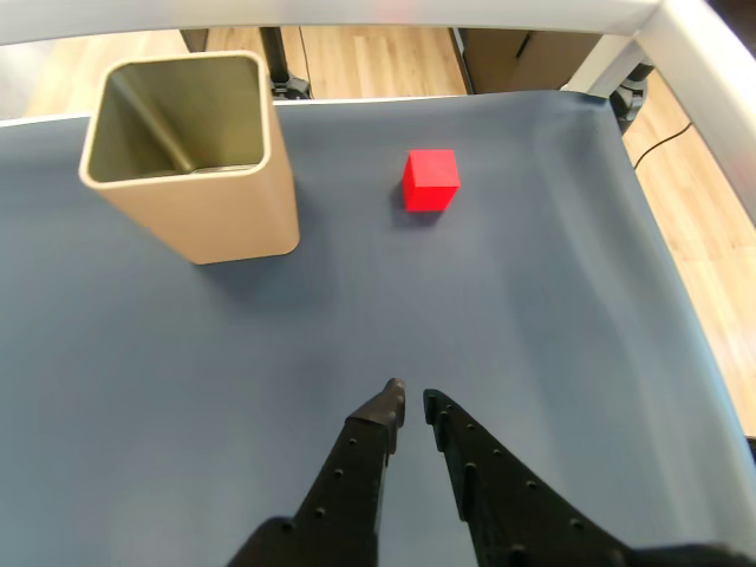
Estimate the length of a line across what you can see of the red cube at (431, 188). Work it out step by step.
Real size ≈ 5.0 cm
Endpoints: (431, 150), (431, 210)
Size in pixels = 210 - 150 = 60 px
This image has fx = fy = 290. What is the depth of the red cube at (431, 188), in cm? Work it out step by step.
Distance from the camera = focal length * real size / size in pixels = 290 * 5.0 / 60 = 24.2 cm
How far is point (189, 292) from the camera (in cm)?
22.9
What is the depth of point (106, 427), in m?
0.201
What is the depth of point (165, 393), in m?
0.208
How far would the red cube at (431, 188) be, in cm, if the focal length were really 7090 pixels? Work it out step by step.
Distance from the camera = focal length * real size / size in pixels = 7090 * 5.0 / 60 = 590.8 cm
